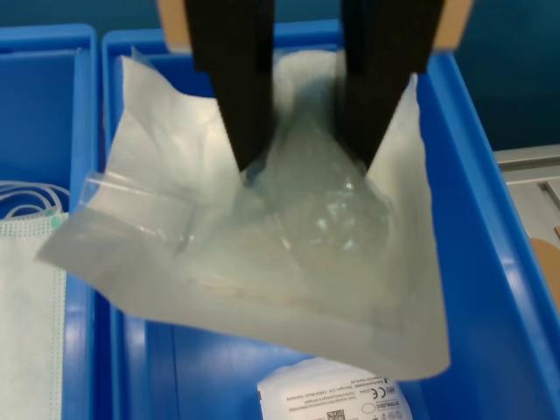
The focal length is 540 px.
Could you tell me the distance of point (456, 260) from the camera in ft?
0.78

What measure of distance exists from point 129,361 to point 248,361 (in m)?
0.12

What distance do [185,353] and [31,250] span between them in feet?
0.34

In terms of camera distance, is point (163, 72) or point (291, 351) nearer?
point (163, 72)

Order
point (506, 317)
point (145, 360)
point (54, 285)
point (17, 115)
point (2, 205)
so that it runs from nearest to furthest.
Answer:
1. point (145, 360)
2. point (506, 317)
3. point (17, 115)
4. point (54, 285)
5. point (2, 205)

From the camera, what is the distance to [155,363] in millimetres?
189

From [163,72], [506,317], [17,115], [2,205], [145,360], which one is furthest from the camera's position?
[2,205]

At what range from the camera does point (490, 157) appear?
21.8cm

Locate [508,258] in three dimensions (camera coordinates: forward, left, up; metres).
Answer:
(0.202, -0.084, -0.018)

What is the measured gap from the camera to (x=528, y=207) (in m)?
0.41

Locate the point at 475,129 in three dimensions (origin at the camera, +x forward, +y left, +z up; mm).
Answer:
(226, -80, 33)

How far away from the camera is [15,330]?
276 mm

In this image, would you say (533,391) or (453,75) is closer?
(533,391)

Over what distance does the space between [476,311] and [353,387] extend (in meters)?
0.07

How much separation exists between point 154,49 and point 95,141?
0.175 ft

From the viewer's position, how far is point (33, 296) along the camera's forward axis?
0.29m

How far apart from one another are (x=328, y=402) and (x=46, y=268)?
0.17 meters

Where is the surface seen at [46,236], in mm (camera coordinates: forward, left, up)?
(304, 131, -16)

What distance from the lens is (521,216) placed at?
15.74 inches

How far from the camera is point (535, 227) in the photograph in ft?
1.29

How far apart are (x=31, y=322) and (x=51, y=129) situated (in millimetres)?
99

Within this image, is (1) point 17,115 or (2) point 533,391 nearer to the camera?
(2) point 533,391

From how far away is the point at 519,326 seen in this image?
0.639 feet
